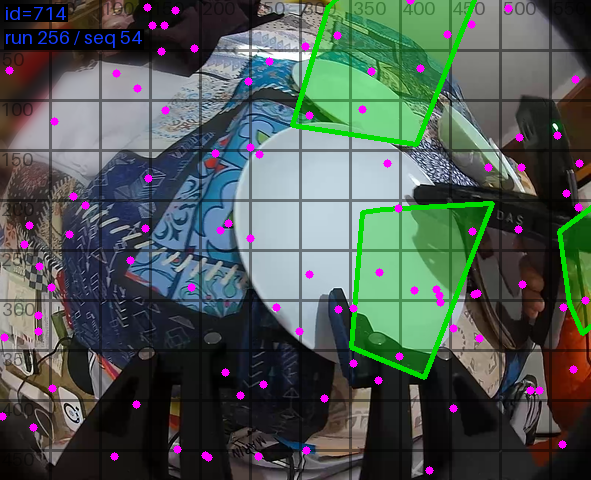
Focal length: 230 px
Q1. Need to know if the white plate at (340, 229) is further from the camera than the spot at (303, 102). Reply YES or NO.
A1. NO

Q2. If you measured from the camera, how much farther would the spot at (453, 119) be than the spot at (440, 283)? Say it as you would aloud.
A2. fifty-eight millimetres

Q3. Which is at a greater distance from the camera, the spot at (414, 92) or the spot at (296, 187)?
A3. the spot at (414, 92)

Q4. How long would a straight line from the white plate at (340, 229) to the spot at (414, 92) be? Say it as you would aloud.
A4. three hundred ninety-one millimetres

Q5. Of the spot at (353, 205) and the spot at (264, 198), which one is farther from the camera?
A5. the spot at (353, 205)

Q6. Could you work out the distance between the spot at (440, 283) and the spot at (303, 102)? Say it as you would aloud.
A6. two hundred sixteen millimetres

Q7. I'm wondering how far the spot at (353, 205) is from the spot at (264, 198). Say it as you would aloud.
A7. sixty-eight millimetres

